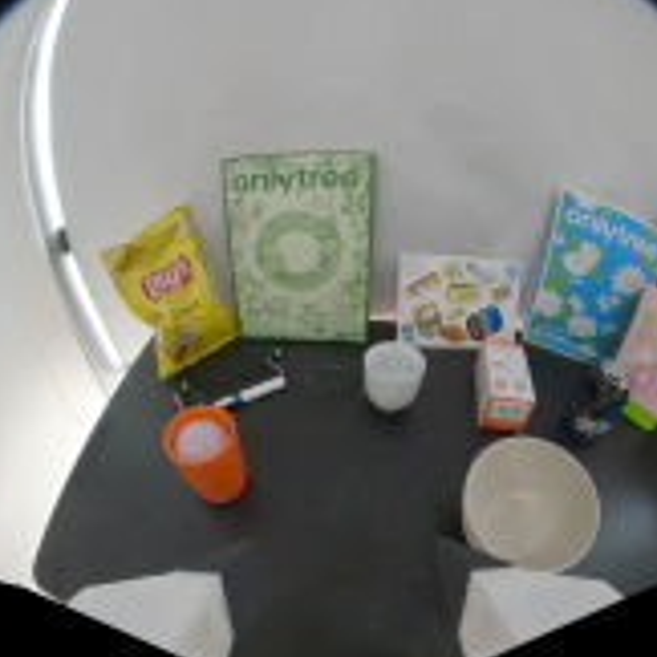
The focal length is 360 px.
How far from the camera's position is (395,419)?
43.2 cm

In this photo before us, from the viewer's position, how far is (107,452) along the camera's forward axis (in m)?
0.385

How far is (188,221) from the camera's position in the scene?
19.53 inches

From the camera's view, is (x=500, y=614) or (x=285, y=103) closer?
(x=500, y=614)

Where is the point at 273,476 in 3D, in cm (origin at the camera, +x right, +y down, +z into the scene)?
(-6.2, 16.3, 36.6)

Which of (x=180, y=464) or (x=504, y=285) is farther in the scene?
(x=504, y=285)

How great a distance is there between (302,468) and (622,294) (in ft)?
1.795

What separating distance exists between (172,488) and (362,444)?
0.232 m

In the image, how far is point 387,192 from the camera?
47.6cm

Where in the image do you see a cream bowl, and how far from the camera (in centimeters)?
(529,504), 30.7 centimeters

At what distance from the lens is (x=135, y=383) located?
1.634 feet

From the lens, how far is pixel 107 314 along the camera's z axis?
2.001 feet

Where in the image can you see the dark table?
[350,525]

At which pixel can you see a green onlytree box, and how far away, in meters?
[302,245], 0.493 meters

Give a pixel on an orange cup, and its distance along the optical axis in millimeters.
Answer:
(208, 452), 305 millimeters

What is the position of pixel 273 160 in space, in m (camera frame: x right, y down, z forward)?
(-0.074, -0.230, 0.438)

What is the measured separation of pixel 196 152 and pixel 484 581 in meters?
0.551

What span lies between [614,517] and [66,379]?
909 millimetres

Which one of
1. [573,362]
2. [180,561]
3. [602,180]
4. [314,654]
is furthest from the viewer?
[573,362]

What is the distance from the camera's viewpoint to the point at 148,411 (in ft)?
1.471

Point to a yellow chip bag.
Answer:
[172,285]

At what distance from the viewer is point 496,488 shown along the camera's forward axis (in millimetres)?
318

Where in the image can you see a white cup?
[395,375]
